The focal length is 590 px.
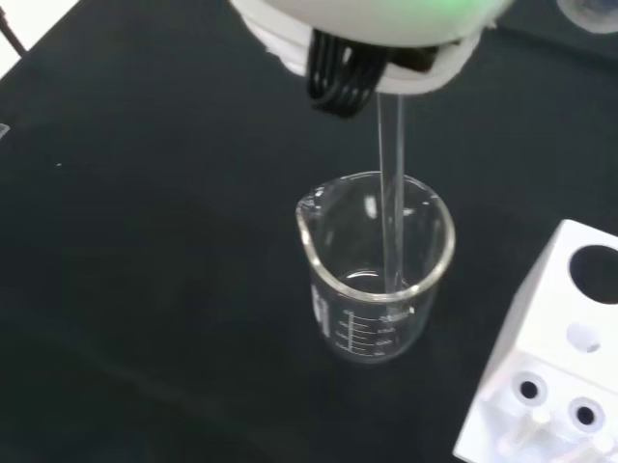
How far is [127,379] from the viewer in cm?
34.1

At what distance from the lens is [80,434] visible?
0.327m

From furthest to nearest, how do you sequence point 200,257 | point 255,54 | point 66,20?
1. point 66,20
2. point 255,54
3. point 200,257

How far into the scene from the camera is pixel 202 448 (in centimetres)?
32.0

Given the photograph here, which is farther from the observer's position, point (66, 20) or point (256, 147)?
point (66, 20)

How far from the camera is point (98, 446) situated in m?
0.323

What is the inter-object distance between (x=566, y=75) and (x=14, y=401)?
1.407 feet

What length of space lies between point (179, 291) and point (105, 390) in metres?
0.070

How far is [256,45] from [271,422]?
0.975 feet

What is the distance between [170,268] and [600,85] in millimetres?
334

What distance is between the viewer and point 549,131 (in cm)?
41.7

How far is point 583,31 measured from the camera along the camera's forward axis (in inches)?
18.29

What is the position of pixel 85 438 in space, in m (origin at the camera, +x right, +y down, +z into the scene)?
(-0.124, 0.113, 0.325)

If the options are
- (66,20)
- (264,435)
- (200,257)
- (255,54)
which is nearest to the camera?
(264,435)

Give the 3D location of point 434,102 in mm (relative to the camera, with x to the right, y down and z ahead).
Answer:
(90, -96, 436)

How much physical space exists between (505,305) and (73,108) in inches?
13.41

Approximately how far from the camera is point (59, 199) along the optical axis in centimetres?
40.9

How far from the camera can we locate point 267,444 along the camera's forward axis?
0.319 meters

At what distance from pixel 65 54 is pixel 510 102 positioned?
35.1 cm

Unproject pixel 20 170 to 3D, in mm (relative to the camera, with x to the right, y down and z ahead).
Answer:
(-207, -44, 424)

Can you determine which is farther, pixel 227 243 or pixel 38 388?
pixel 227 243

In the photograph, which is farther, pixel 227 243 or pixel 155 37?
pixel 155 37

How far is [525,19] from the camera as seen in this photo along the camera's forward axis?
0.475 meters
